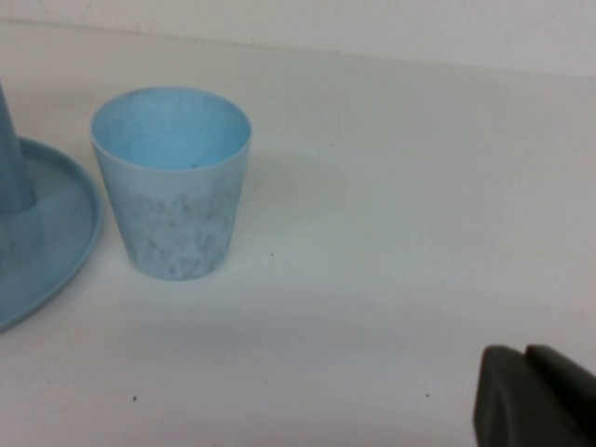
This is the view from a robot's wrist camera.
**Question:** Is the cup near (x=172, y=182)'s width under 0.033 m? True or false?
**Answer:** False.

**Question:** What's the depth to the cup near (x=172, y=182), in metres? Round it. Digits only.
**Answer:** 0.26

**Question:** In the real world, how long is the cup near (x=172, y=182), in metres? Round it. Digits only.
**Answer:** 0.11

